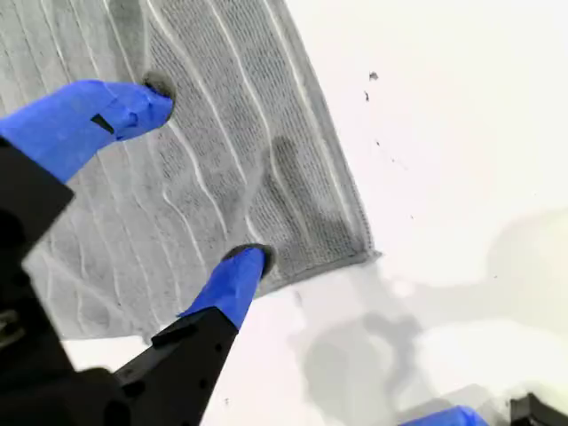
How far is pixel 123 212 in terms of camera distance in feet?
0.810

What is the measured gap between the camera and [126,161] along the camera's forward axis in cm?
23.9

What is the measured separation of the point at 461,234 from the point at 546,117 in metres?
0.052

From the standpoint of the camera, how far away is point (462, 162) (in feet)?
0.511

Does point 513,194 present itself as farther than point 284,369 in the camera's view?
No

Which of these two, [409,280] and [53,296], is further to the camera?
[53,296]

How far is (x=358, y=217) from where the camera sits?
0.593 ft

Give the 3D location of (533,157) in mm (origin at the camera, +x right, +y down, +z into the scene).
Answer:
(88, -20, 144)

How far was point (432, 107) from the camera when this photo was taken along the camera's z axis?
15.7 centimetres

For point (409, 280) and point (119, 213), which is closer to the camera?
point (409, 280)

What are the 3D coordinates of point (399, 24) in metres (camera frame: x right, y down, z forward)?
(0.043, -0.073, 0.155)

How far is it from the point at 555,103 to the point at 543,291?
0.229ft

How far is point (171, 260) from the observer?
0.238m

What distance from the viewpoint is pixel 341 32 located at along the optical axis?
0.548 ft

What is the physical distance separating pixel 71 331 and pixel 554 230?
297mm

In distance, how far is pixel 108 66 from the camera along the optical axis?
0.768 ft

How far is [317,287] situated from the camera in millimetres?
195

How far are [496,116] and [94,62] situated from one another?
0.218 metres

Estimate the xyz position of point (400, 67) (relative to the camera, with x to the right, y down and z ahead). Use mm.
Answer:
(45, -57, 159)

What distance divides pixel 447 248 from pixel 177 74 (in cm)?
15.8
